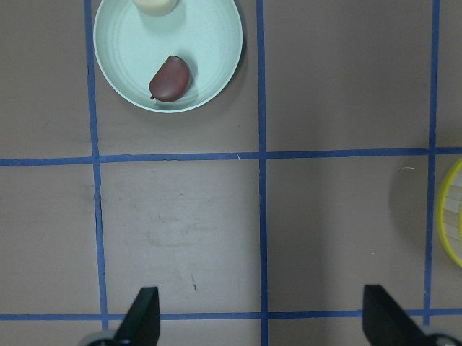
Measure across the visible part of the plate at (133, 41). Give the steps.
Physical span ≈ 19.3 cm
Edges: (96, 56), (240, 56)
Span in the image = 240 − 96 = 144 px
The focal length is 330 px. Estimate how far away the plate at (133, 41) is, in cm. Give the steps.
Depth = focal length × physical span / span in the image = 330 × 19.3 / 144 = 44.2 cm
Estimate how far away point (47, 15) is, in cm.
46.9
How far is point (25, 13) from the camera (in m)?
0.469
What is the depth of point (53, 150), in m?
0.484
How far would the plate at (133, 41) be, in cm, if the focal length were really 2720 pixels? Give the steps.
Depth = focal length × physical span / span in the image = 2720 × 19.3 / 144 = 364.6 cm
